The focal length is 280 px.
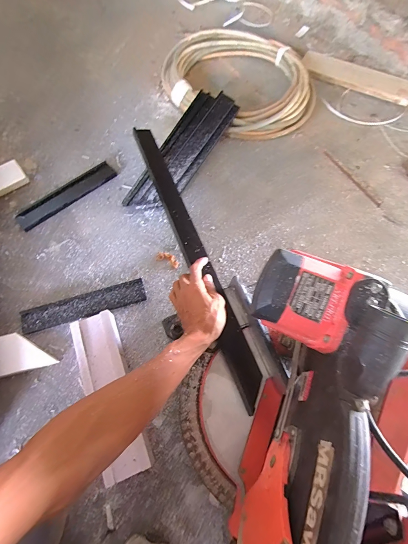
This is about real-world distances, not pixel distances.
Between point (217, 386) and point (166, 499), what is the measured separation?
20.3cm

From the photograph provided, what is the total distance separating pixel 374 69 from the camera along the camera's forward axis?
0.888 m

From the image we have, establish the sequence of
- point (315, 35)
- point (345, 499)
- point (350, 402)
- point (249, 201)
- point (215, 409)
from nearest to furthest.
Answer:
point (345, 499) → point (350, 402) → point (215, 409) → point (249, 201) → point (315, 35)

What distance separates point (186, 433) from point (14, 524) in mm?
267

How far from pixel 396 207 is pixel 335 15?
0.718 meters

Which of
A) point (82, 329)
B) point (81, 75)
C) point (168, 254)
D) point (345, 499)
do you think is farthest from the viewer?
point (81, 75)

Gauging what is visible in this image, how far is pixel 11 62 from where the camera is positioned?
2.495 ft

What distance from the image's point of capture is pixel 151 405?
14.19 inches

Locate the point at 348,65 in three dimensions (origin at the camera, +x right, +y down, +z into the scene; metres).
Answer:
(0.459, -0.654, 0.893)

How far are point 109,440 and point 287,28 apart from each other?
1320 millimetres

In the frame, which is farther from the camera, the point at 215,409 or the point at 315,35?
the point at 315,35

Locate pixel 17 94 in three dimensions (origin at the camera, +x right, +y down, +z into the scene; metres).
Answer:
(-0.504, -0.482, 0.762)

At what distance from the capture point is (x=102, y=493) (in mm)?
462

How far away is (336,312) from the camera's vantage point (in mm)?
313

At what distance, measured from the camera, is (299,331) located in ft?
1.079

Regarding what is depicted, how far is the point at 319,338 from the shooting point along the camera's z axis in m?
0.322

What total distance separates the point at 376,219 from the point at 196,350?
0.564 metres

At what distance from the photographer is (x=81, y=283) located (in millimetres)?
603

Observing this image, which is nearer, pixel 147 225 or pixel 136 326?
pixel 136 326

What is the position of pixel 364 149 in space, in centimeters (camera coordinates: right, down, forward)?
(44.3, -33.7, 77.5)

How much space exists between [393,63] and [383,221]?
1.922 feet

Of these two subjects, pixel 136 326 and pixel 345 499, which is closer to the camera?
pixel 345 499

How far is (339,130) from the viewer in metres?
0.803
